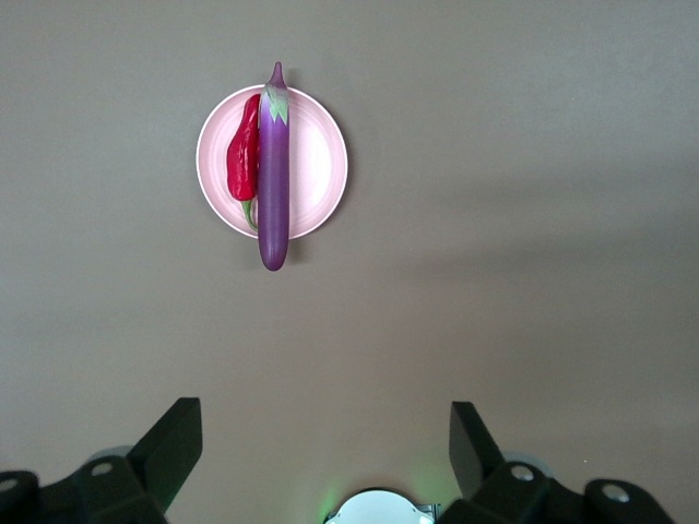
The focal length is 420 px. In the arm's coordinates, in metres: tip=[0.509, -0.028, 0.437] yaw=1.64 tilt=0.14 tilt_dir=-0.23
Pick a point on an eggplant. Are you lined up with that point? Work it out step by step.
Eggplant: pixel (273, 171)
Going straight down, the gripper lands at: (358, 242)
Gap right in the image: about -0.099 m
Gap up in the image: about 0.099 m
Image right, in the arm's axes = (cos(yaw), sin(yaw)) = (cos(1.64), sin(1.64)) = (-0.069, 0.998)
Image up, in the arm's axes = (-sin(yaw), cos(yaw)) = (-0.998, -0.069)
Move = gap right * image right + gap up * image up = -0.099 * (-0.069, 0.998) + 0.099 * (-0.998, -0.069) = (-0.092, -0.106) m
New position = tip + move = (0.509, -0.028) + (-0.092, -0.106) = (0.417, -0.134) m
Length of the move = sqrt((-0.092)^2 + (-0.106)^2) = 0.140 m
Lined up (within 0.02 m)? 0.140 >= 0.02, so no
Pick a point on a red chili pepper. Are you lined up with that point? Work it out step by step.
Red chili pepper: pixel (241, 158)
Going straight down, the gripper lands at: (358, 242)
Gap right in the image: about -0.142 m
Gap up in the image: about 0.116 m
Image right, in the arm's axes = (cos(yaw), sin(yaw)) = (cos(1.64), sin(1.64)) = (-0.069, 0.998)
Image up, in the arm's axes = (-sin(yaw), cos(yaw)) = (-0.998, -0.069)
Move = gap right * image right + gap up * image up = -0.142 * (-0.069, 0.998) + 0.116 * (-0.998, -0.069) = (-0.106, -0.150) m
New position = tip + move = (0.509, -0.028) + (-0.106, -0.150) = (0.403, -0.178) m
Length of the move = sqrt((-0.106)^2 + (-0.150)^2) = 0.184 m
Lined up (within 0.02 m)? 0.184 >= 0.02, so no
